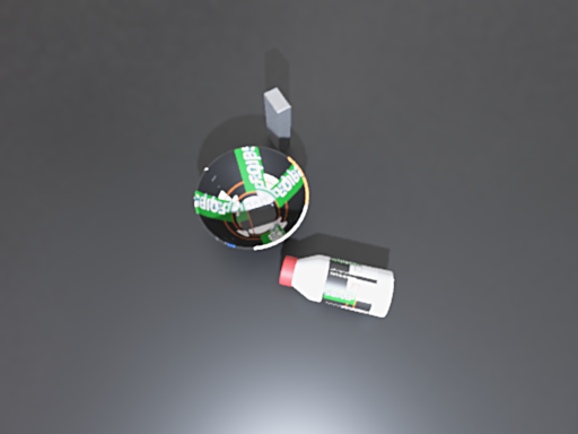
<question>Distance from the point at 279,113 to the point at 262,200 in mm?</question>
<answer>approx. 105 mm</answer>
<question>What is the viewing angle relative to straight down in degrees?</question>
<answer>approx. 21 degrees</answer>
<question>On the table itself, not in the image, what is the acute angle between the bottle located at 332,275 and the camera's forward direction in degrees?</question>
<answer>approx. 76 degrees</answer>
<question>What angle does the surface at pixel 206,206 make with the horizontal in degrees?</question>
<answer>approx. 63 degrees</answer>
